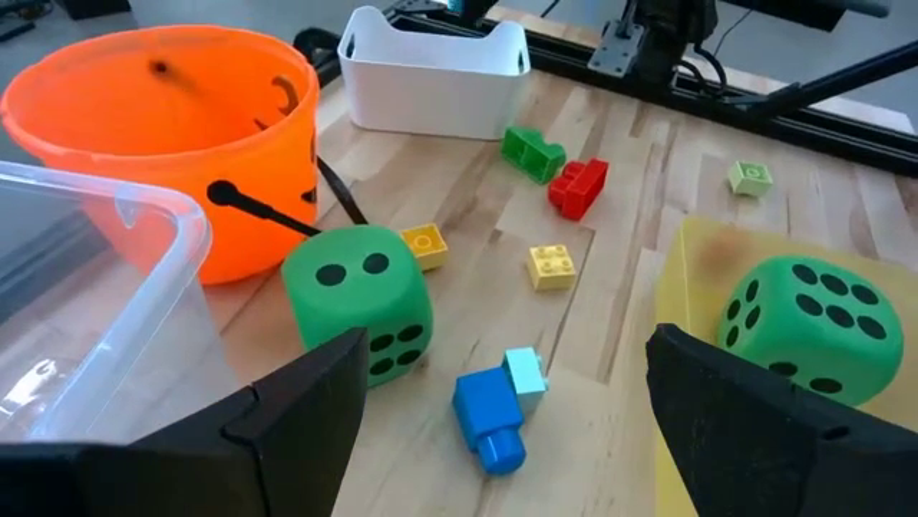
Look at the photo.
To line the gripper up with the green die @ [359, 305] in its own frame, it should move 0.07 m left and 0.06 m down.
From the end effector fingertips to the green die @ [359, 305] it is 0.17 m.
